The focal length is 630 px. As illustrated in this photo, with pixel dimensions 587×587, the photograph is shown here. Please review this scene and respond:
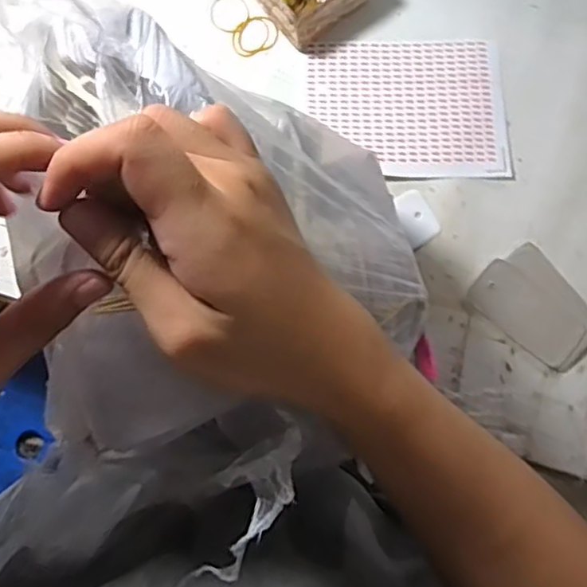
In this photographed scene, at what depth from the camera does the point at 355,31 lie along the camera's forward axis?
25.02 inches

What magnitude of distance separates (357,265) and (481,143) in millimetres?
334

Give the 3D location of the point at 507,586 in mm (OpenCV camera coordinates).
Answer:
(95, 126, 317)

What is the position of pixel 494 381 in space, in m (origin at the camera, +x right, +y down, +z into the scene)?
(0.184, 0.074, 0.620)

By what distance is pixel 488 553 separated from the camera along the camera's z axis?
0.31 m

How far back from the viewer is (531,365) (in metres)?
0.62

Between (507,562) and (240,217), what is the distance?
20.4cm

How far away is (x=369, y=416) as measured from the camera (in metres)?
0.27

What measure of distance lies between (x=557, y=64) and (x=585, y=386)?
320mm

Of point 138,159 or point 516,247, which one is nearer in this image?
point 138,159

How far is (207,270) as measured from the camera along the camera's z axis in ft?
0.71

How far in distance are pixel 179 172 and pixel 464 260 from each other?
1.503 feet

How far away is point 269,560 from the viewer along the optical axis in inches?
13.52

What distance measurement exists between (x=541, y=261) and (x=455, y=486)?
1.248ft

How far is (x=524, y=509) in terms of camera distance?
1.044 ft

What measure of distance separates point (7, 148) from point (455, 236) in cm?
48.6

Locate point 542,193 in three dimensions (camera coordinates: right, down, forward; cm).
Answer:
(24.5, -10.3, 62.7)

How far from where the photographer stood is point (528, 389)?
618mm

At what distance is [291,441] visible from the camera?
27.4cm

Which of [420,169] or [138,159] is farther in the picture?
[420,169]
